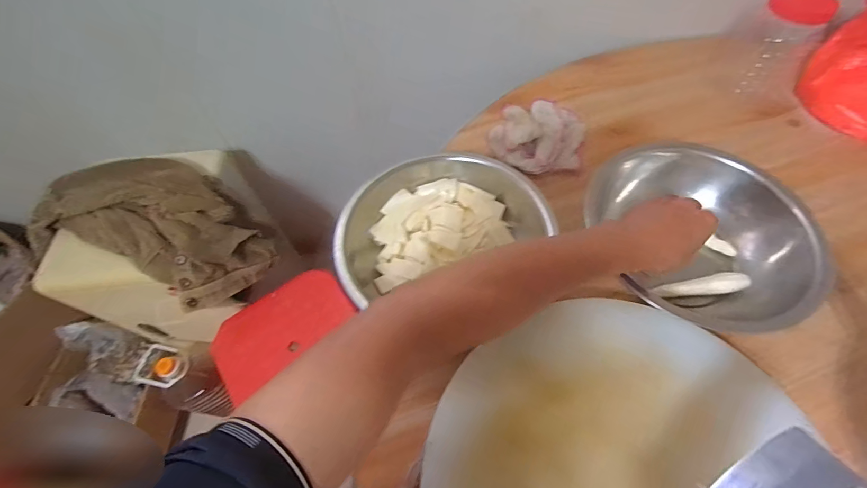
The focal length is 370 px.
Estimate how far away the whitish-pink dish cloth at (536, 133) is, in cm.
62.0
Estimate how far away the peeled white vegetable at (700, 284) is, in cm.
48.3
